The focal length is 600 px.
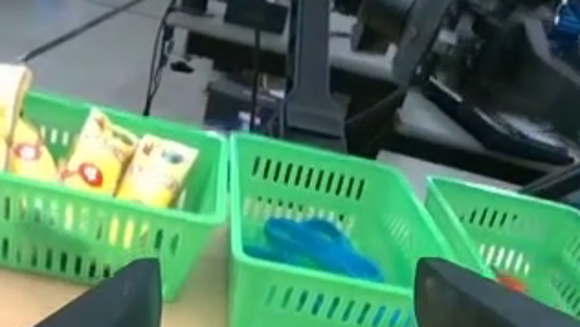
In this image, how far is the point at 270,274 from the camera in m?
0.246

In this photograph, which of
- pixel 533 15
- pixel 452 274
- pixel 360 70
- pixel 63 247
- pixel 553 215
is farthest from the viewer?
pixel 360 70

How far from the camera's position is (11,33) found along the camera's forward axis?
12.691ft

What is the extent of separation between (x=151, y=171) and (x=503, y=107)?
0.673ft

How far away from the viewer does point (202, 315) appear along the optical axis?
0.288 meters

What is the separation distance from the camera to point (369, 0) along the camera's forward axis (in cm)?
44.4

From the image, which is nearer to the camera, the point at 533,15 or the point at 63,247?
the point at 63,247

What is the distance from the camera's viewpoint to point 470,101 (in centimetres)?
36.0

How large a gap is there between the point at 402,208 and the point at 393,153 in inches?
27.69

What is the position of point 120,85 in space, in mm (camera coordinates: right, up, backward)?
(-1034, 473, -3535)

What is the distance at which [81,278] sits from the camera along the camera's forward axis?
0.279 m

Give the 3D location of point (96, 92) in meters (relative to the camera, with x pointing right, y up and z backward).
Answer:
(-1.111, 0.404, -3.319)

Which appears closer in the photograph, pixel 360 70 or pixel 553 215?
pixel 553 215

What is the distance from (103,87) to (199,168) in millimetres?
3288

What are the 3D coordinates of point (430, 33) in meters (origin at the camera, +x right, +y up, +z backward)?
(0.076, 0.071, -0.334)

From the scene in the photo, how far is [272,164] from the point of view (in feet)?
1.239

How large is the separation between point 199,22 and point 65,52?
10.176 ft

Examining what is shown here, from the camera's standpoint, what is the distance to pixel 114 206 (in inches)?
10.12

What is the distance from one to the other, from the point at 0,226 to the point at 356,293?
0.163 meters

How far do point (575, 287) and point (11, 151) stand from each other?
1.135 ft

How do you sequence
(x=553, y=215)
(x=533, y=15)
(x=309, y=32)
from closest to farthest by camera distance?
(x=533, y=15)
(x=553, y=215)
(x=309, y=32)

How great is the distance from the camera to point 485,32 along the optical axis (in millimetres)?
349

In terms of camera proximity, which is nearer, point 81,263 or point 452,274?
point 452,274
